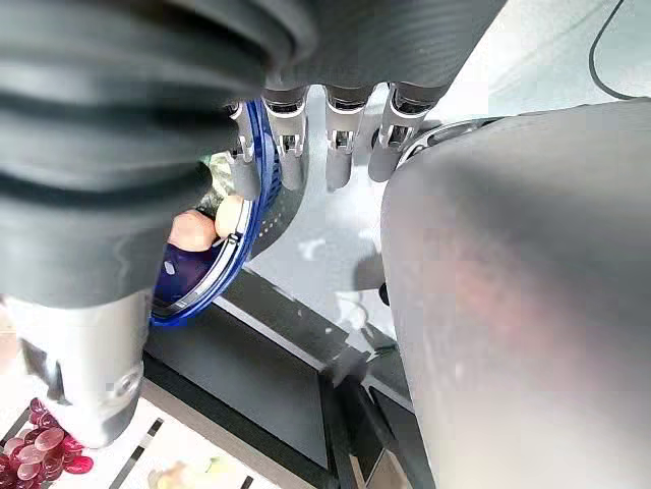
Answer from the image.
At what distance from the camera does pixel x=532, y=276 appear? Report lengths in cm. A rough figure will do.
8 cm
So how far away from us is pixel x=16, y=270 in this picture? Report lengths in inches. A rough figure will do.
2 in
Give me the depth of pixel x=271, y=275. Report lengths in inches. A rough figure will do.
28 in
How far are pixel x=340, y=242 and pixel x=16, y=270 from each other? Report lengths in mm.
636 mm
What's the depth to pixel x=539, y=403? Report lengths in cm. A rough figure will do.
10 cm
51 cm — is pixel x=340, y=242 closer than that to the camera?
no
